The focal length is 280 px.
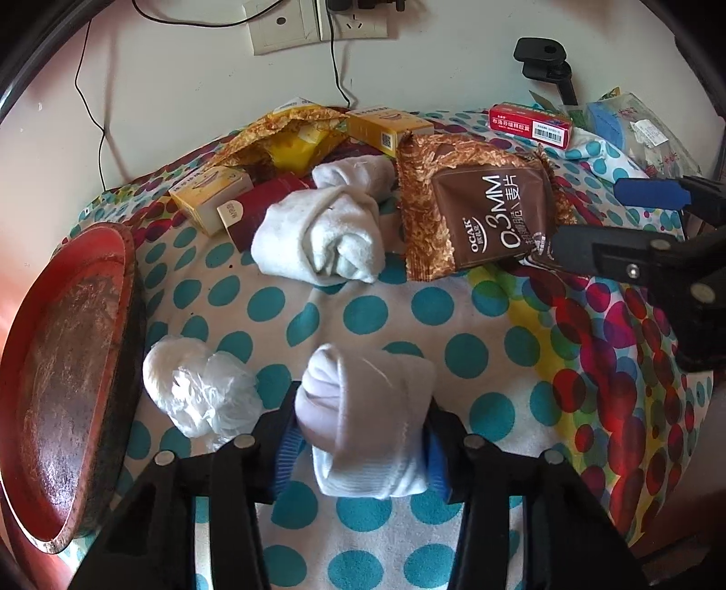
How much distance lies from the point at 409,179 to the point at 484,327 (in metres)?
0.100

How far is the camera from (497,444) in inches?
4.35

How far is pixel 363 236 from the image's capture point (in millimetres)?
123

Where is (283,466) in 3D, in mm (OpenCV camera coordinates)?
(-23, 47, 74)

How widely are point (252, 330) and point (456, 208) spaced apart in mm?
134

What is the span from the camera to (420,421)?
0.089m

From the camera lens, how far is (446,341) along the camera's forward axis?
141 millimetres

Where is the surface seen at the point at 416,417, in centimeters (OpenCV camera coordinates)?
(2.0, 3.5, 8.8)

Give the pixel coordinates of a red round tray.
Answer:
(64, 364)

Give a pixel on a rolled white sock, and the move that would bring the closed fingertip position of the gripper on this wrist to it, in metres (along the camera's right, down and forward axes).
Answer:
(367, 421), offset (0.003, -0.001, -0.048)

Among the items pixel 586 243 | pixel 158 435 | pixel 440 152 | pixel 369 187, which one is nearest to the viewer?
pixel 586 243

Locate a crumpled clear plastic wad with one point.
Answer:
(200, 391)

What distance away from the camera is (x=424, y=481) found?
0.285 ft

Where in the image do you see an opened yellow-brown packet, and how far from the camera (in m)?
[291,140], 0.184 m

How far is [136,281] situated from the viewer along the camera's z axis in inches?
5.96

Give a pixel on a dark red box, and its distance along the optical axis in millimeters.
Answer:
[252, 204], 169 millimeters

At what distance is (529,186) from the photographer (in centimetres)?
12.3

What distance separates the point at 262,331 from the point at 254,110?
330 millimetres

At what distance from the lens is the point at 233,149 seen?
16.8cm

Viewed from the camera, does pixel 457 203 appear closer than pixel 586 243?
No

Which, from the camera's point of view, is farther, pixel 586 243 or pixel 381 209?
pixel 381 209

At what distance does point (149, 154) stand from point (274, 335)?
15.63 inches

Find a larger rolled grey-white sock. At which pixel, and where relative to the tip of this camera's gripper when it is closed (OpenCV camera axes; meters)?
[321, 240], offset (-0.016, -0.068, -0.006)
